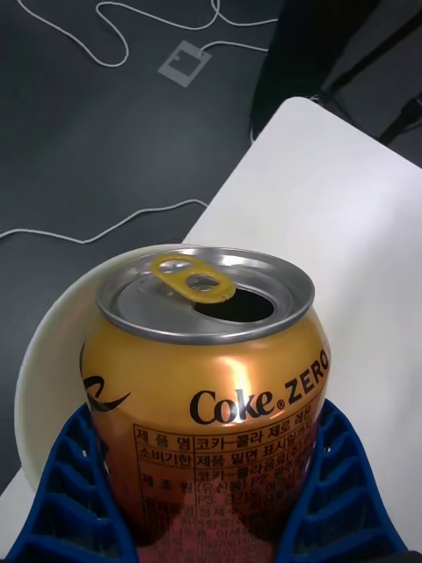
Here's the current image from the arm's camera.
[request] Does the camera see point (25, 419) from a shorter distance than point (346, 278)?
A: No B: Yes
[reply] B
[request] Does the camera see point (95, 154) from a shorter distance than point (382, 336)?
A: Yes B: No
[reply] B
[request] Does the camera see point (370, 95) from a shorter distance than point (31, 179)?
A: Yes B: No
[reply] B
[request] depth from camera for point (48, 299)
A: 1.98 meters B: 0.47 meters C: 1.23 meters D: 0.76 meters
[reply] C
